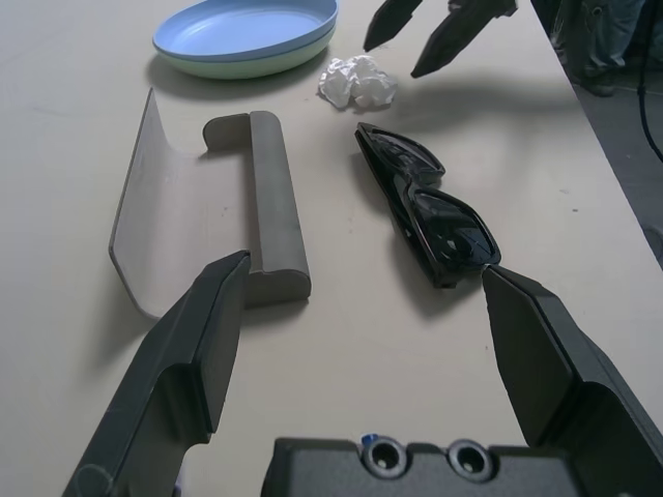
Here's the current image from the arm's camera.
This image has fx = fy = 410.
Input: Can you estimate how far the black sunglasses at 430,213 is from the spot at 66,29?
1) 17.8 cm
2) 95.9 cm
3) 54.7 cm
4) 31.2 cm
Output: 3)
Input: Camera distance of the black sunglasses at 430,213?
1) 11.1 cm
2) 23.3 cm
3) 103.4 cm
4) 49.1 cm
Output: 2)
Input: Length of the straight line joining the spot at 58,89 and the spot at 539,369?
1) 47.8 cm
2) 80.6 cm
Output: 1)
Input: Please report the distance between the lens and the spot at 643,312.
1) 39.1 cm
2) 20.2 cm
3) 75.8 cm
4) 146.9 cm
Output: 2)
